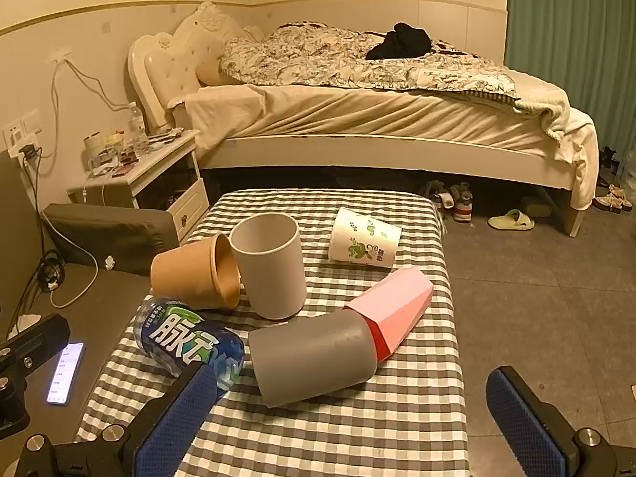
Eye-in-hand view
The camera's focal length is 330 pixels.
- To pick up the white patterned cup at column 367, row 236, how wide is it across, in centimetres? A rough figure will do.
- 8 centimetres.
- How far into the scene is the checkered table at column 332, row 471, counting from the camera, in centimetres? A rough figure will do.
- 23 centimetres.
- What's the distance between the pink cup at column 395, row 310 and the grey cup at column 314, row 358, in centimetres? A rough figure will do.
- 9 centimetres.
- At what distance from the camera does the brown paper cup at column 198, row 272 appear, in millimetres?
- 316 millimetres.
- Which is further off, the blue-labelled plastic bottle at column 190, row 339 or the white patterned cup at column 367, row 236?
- The white patterned cup.
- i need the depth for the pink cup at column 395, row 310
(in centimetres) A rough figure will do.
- 30 centimetres.
